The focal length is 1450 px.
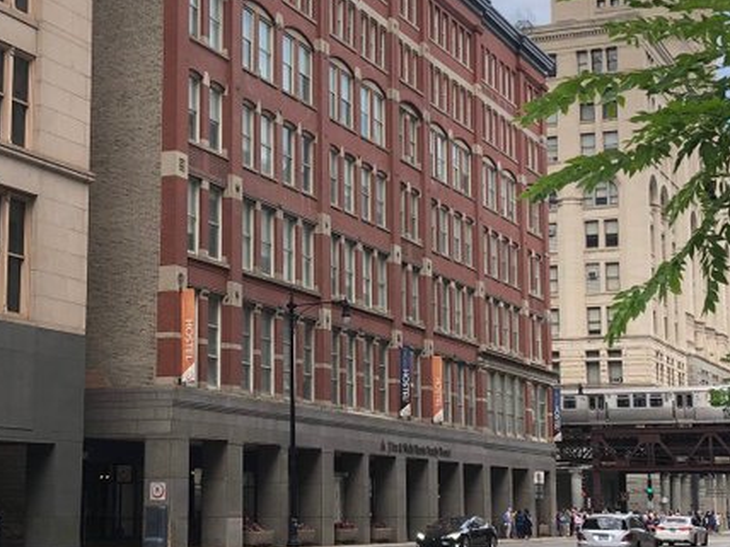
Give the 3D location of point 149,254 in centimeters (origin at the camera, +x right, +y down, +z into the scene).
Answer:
(-807, -70, 5394)

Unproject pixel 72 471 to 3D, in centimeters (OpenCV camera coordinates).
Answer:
(-949, 642, 4671)

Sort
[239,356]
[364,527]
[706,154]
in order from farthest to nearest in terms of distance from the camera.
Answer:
1. [364,527]
2. [239,356]
3. [706,154]

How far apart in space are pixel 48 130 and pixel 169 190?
27.7ft

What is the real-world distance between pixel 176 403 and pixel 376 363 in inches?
844

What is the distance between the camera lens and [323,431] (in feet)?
212

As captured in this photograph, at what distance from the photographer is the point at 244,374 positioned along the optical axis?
59323mm

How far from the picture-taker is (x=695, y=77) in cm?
711

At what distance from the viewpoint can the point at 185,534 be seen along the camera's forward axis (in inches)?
2083

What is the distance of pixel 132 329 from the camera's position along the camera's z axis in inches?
2115

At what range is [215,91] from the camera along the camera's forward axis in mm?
58399

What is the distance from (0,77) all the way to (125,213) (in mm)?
10570

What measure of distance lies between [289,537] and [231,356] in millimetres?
8247

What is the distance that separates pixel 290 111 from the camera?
64.9 metres

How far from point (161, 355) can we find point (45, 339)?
8.08 metres

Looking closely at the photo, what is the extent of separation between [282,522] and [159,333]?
11.8 metres

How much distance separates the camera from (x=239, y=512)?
185ft

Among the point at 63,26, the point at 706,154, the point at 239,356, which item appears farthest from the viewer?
the point at 239,356

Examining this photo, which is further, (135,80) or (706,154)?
(135,80)

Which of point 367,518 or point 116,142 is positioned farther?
point 367,518

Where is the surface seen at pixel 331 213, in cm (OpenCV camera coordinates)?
(-158, -280, 6824)

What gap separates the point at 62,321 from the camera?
46.5m

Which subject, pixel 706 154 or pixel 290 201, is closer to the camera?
pixel 706 154
